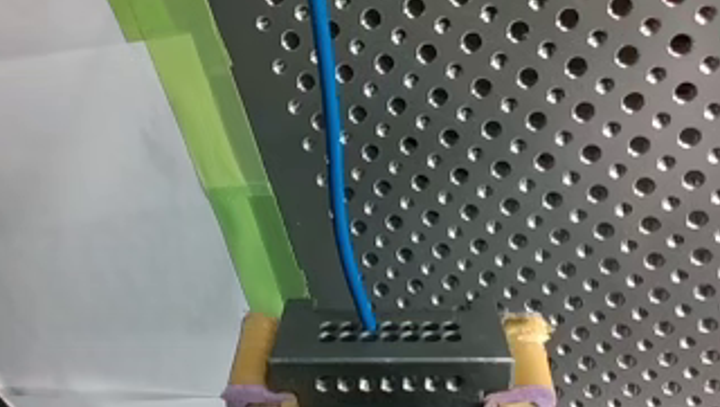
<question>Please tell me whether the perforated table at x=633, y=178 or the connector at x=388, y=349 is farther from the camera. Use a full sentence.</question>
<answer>As for the perforated table at x=633, y=178 and the connector at x=388, y=349, the farther away is the perforated table.</answer>
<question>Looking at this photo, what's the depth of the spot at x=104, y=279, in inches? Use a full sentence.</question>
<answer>The range from the camera to the spot at x=104, y=279 is 17.4 in.</answer>
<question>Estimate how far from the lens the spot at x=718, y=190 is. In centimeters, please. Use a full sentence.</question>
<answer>Along the camera's viewing axis, the spot at x=718, y=190 is 29.3 cm out.</answer>
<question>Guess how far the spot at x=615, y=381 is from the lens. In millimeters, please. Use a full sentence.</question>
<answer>Measured from the camera, the spot at x=615, y=381 is 356 mm away.</answer>
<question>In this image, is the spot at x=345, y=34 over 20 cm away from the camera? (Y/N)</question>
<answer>Y</answer>
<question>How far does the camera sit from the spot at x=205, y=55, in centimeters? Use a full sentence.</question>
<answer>The spot at x=205, y=55 lies at roughly 33.1 cm from the camera.</answer>
